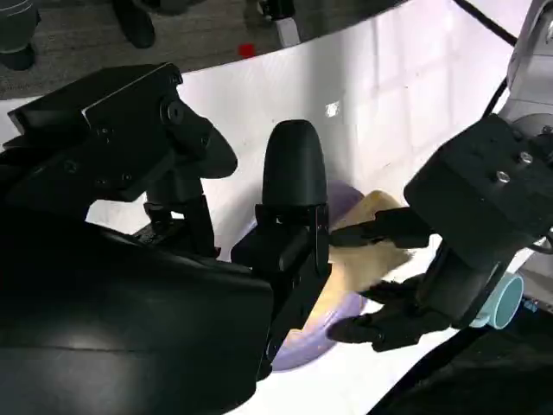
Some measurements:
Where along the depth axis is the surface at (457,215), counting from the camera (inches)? 6.2 inches.
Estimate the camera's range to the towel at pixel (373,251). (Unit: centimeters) 25.6 centimeters.
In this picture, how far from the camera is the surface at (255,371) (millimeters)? 83 millimeters.
